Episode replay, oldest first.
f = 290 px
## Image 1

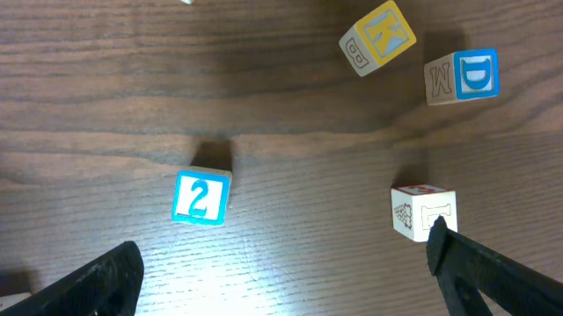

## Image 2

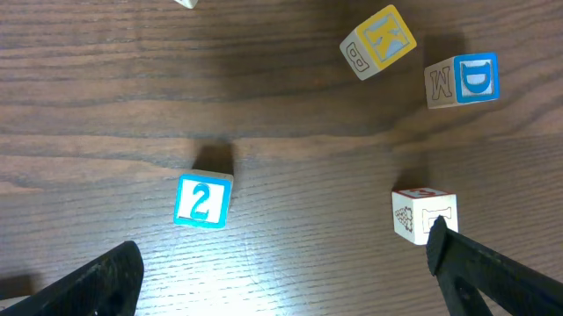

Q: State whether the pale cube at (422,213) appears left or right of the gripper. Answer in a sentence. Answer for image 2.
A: Compared with the jaws, the pale cube at (422,213) is off to the right.
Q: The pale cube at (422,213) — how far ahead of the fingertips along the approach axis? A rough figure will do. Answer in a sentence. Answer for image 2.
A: The fingertips would come level with the pale cube at (422,213) after a forward move of 3 inches.
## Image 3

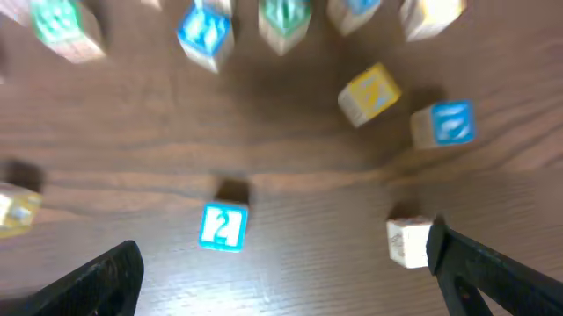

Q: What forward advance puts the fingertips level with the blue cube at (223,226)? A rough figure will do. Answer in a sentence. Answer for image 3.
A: The forward distance from the fingertips along the approach axis to the blue cube at (223,226) is 3 inches.
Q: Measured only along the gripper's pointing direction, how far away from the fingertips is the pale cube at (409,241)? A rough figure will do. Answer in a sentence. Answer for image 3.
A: The pale cube at (409,241) lies ahead of the gripper tips, along the gripper axis, by 4 inches.
